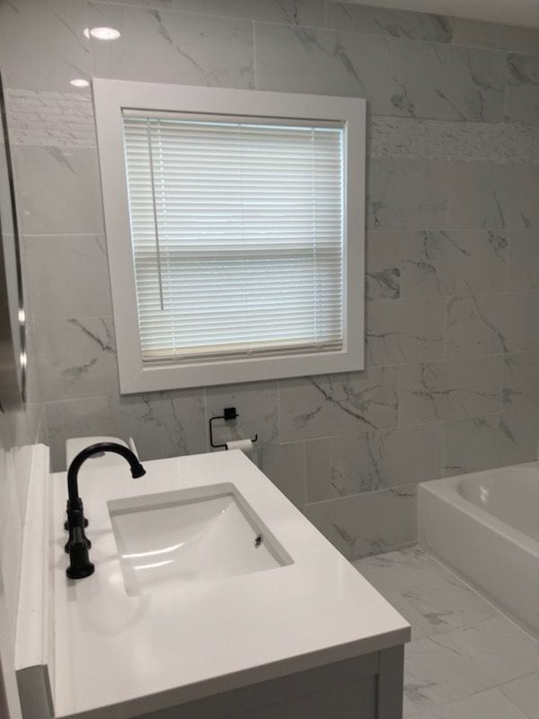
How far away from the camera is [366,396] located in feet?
8.30

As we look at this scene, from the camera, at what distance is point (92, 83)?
6.23ft

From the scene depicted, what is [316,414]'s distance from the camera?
2447mm

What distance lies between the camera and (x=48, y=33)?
6.03 feet

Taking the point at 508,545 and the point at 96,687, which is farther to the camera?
the point at 508,545

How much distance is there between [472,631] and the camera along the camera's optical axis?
2129 millimetres

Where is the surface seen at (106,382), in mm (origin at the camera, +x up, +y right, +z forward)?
(-93, -664, 2102)

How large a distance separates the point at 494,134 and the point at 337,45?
36.0 inches

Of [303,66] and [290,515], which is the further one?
[303,66]

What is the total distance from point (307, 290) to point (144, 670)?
1.77 m

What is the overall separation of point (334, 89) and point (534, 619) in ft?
7.72

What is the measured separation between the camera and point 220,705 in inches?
33.5

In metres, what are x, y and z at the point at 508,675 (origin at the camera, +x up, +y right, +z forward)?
(-1.15, 0.87, 1.88)

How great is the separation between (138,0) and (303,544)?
1.98 metres

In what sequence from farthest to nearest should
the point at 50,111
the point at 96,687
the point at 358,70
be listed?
the point at 358,70 → the point at 50,111 → the point at 96,687

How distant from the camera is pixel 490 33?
2.45 meters

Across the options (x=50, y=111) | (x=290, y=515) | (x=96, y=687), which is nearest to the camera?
(x=96, y=687)

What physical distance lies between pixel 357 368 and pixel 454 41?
1.58 m

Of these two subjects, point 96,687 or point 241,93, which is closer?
point 96,687

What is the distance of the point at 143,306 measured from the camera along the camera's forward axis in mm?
2127

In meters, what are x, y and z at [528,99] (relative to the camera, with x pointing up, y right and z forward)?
(1.30, 1.30, 2.58)

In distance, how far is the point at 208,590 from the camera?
3.41 feet

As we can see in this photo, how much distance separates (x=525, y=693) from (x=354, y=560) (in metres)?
0.98
